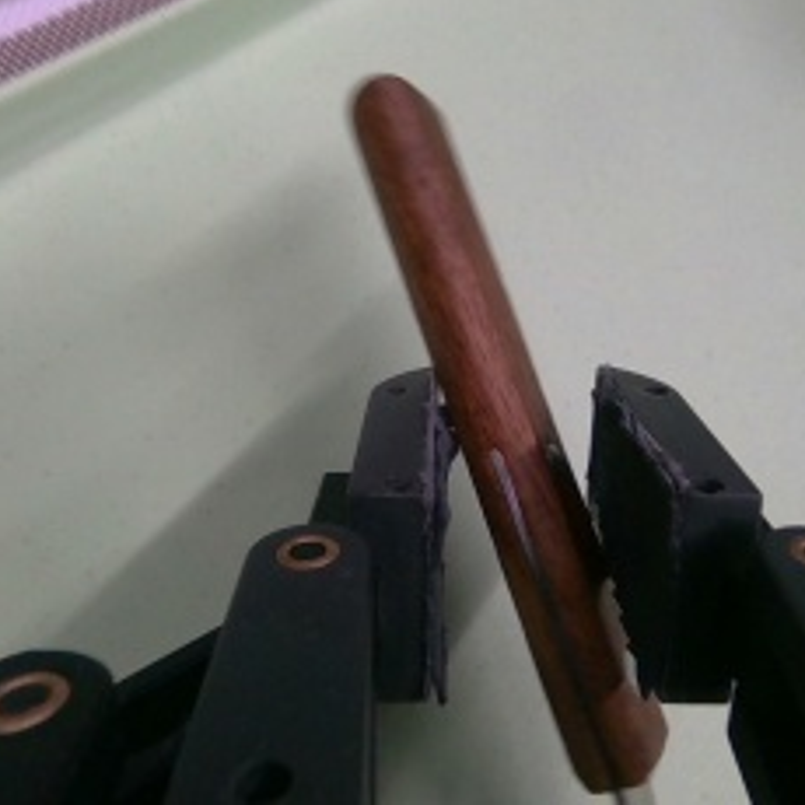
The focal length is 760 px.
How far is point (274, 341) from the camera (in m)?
0.134
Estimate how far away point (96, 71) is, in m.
0.139
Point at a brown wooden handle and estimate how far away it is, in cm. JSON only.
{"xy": [614, 729], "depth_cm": 8.3}
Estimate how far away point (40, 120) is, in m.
0.133
